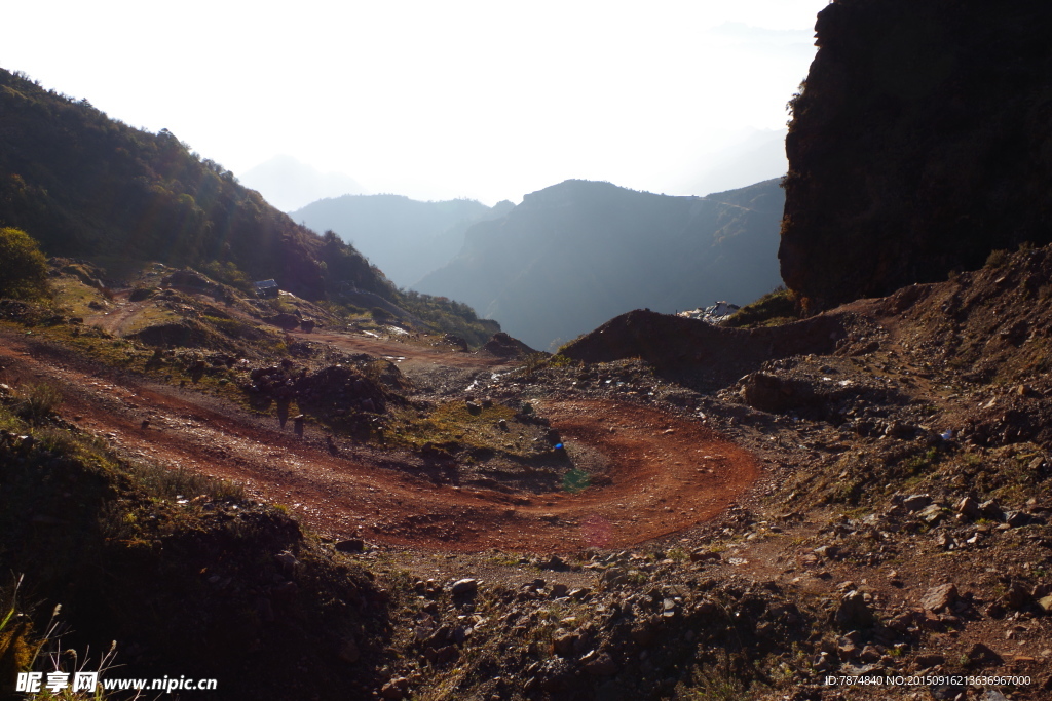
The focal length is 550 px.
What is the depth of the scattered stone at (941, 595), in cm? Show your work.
Opposite edges: (922, 606), (957, 588)
Real span: about 29.9 cm
Span in pixels = sqrt((957 - 922)^2 + (606 - 588)^2) = 39 px
Depth = focal length * real span / span in pixels = 550 * 29.9 / 39 = 421.7 cm
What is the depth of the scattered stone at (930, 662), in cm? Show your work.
Opposite edges: (912, 661), (945, 661)
Real span: about 22.2 cm
Span in pixels = 945 - 912 = 33 px
Depth = focal length * real span / span in pixels = 550 * 22.2 / 33 = 370.0 cm
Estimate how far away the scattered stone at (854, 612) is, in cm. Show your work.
Opposite edges: (854, 590), (854, 628)
Real span: about 29.2 cm
Span in pixels = 628 - 590 = 38 px
Depth = focal length * real span / span in pixels = 550 * 29.2 / 38 = 422.6 cm
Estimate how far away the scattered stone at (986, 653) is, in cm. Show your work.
Opposite edges: (967, 657), (999, 655)
Real span: about 20.9 cm
Span in pixels = sqrt((999 - 967)^2 + (657 - 655)^2) = 32 px
Depth = focal length * real span / span in pixels = 550 * 20.9 / 32 = 359.2 cm
